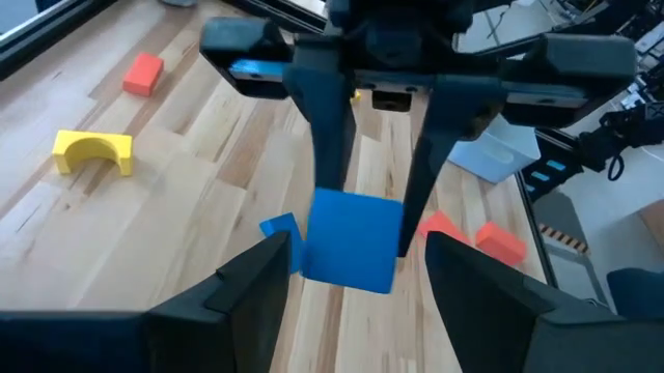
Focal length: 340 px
Input: Rotate the picture so its right edge becomes the top. Is the yellow arch now above or below the blue block at pixel (353, 238)?
Output: Below.
Input: If this picture were projected onto a screen, which side would the yellow arch be on for the audience in front: left or right?
Output: Left.
Input: Suppose a cable pulls the blue block at pixel (353, 238) and the yellow arch toward the lens at the same speed. Does the blue block at pixel (353, 238) arrive first?
Output: Yes.
